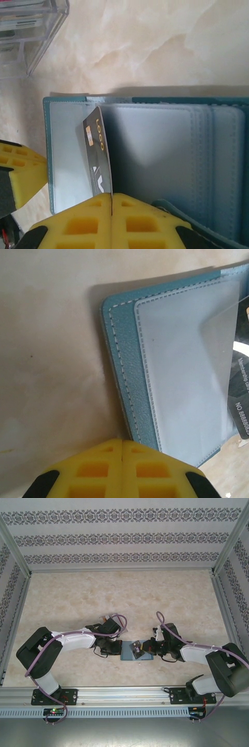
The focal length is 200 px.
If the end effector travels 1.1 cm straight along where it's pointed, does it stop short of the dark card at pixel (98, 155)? yes
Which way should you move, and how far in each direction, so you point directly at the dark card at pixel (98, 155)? 0.8 cm left / 0.9 cm up
